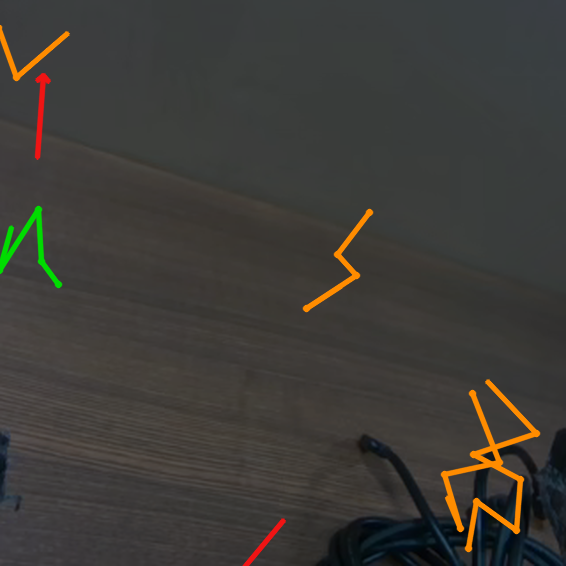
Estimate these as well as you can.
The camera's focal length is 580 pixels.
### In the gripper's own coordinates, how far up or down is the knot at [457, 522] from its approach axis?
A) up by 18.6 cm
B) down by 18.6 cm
B) down by 18.6 cm

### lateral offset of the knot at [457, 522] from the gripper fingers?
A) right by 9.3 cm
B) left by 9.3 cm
A) right by 9.3 cm

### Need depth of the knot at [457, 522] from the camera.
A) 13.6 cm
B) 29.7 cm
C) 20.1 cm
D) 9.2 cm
B) 29.7 cm

